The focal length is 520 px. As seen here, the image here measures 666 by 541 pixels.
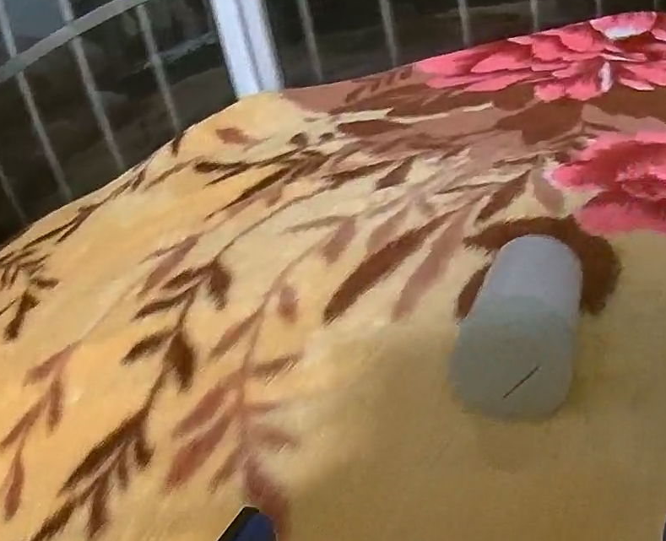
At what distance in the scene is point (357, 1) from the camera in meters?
0.672

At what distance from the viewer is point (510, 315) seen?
188 mm

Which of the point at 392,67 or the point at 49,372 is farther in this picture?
the point at 392,67

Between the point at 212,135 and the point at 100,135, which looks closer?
the point at 212,135

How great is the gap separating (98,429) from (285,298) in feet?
0.437

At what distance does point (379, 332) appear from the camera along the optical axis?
26.6 centimetres

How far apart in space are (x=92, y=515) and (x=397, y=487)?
15.3 centimetres

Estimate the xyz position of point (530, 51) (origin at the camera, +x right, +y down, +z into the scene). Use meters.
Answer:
(0.220, -0.279, 0.570)

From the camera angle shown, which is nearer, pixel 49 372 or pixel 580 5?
pixel 49 372

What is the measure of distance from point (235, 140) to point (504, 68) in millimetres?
311

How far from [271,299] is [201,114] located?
53.1 cm

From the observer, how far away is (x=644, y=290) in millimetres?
236

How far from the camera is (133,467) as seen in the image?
23.3cm

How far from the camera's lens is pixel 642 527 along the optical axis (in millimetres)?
124

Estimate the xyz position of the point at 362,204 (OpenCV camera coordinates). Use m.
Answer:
(0.020, -0.047, 0.372)

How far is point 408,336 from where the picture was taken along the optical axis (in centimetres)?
25.7

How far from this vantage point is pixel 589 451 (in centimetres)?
16.1
